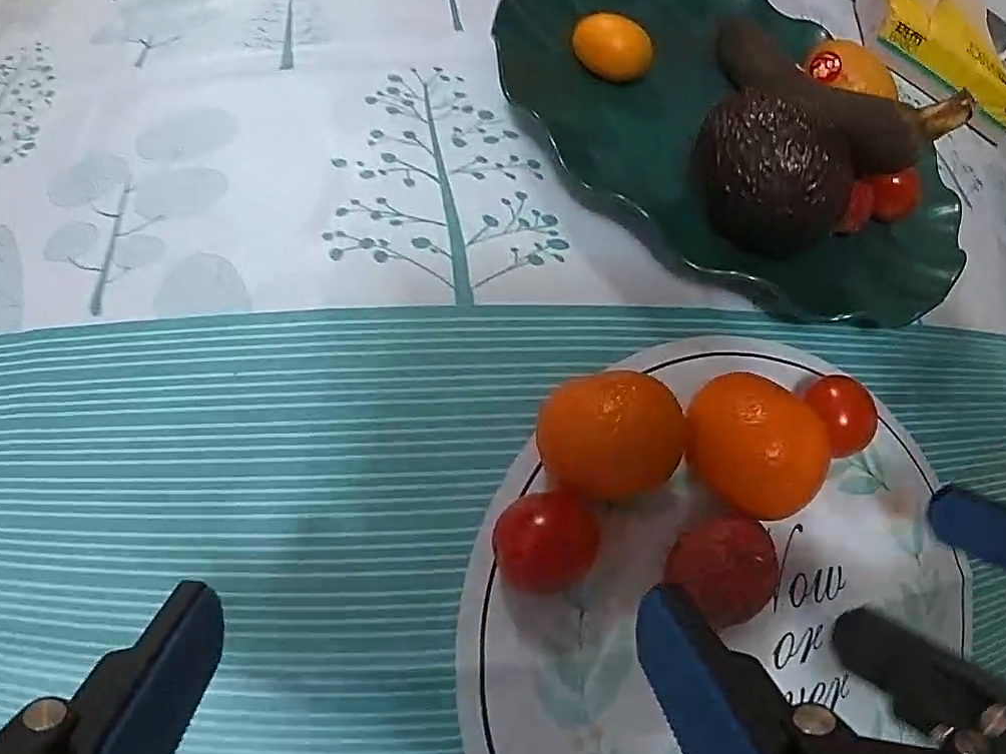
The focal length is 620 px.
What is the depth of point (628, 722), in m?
0.152
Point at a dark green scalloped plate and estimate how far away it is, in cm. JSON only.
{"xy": [623, 140], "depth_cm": 22.4}
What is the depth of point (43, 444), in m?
0.175
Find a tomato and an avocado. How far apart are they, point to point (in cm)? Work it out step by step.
Tomato: pixel (545, 538), depth: about 14.8 cm
Avocado: pixel (774, 172), depth: about 16.4 cm
Difference in the image plane: about 13.8 cm
Depth difference = 16.4 - 14.8 = 1.6 cm
Straight-line distance = sqrt(difference in the image plane^2 + depth difference^2) = sqrt(13.8^2 + 1.6^2) = 13.9 cm
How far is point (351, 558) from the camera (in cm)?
16.7
